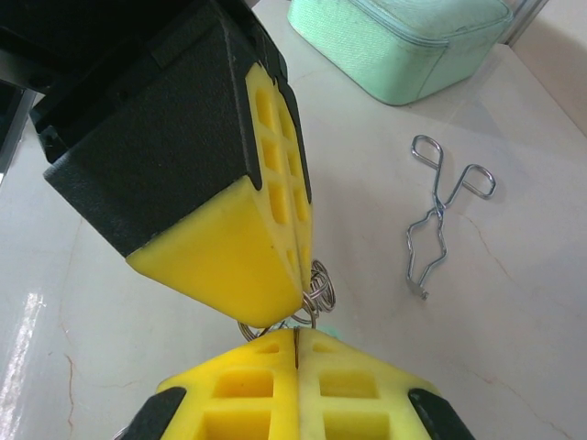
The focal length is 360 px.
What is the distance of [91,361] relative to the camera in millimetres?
211

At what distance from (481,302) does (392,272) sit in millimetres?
84

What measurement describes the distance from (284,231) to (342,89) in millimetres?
395

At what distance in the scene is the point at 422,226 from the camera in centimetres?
34.1

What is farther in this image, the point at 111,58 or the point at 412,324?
the point at 412,324

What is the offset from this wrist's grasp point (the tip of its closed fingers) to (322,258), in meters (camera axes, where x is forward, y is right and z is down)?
(0.199, 0.024, -0.003)

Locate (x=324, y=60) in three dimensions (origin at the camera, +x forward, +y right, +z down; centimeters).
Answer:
(47.0, 4.3, -21.0)

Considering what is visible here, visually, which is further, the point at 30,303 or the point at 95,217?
the point at 30,303

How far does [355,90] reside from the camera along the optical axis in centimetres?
44.7

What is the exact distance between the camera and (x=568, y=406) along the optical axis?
0.272 meters

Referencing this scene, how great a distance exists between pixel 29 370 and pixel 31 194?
127 mm

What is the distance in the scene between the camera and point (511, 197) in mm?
403

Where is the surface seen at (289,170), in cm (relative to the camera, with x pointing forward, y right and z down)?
(10.5, -0.1, -1.4)

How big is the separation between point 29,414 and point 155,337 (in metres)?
0.071

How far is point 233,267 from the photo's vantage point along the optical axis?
0.080 meters

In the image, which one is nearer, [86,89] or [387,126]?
[86,89]

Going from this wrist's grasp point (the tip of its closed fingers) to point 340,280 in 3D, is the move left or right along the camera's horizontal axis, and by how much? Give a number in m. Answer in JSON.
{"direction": "right", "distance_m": 0.037}

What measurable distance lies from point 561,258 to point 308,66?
14.02 inches

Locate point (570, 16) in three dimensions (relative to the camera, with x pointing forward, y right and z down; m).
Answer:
(0.601, 0.467, -0.343)

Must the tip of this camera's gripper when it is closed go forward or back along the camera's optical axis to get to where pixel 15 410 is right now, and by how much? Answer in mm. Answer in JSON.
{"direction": "forward", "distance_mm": 96}

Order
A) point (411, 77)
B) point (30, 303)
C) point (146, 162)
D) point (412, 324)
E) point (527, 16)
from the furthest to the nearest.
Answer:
point (527, 16) → point (411, 77) → point (412, 324) → point (30, 303) → point (146, 162)

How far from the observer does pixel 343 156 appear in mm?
370

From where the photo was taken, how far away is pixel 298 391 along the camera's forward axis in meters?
0.063

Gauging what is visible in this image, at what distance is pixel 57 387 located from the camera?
19.9 cm

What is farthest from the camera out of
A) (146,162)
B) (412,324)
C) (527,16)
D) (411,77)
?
(527,16)

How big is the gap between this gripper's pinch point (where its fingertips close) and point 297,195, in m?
0.044

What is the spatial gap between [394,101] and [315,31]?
141 millimetres
